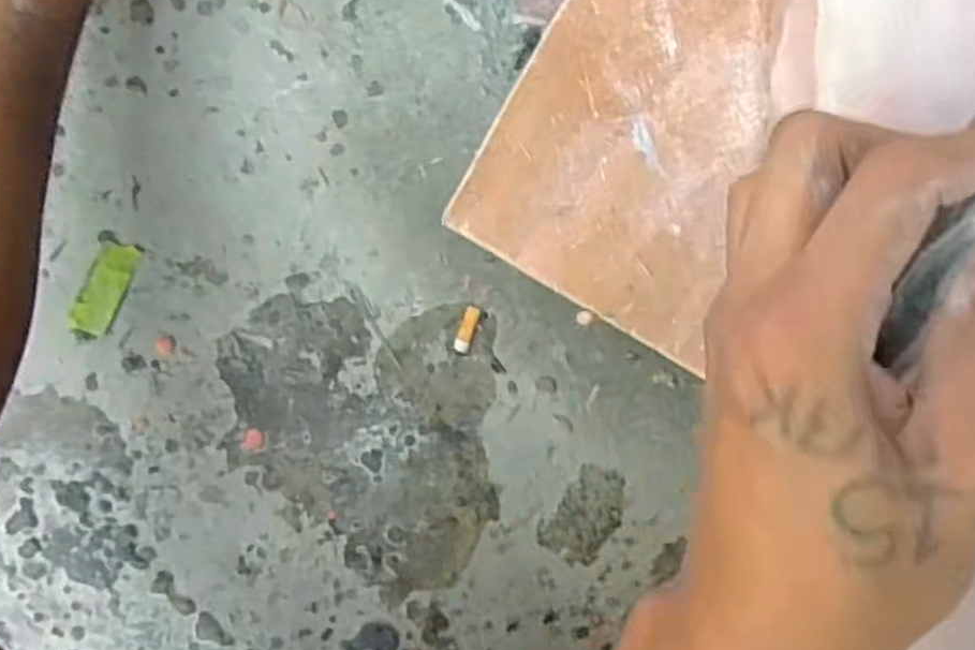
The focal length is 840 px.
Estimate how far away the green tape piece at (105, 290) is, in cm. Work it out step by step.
Opposite edges: (125, 244), (82, 337)
True span ≈ 7.0 cm
Span in the image = sqrt((125 - 82)^2 + (337 - 244)^2) = 102 px
Distance from the camera = focal length * true span / span in the image = 840 * 7.0 / 102 = 57.6 cm
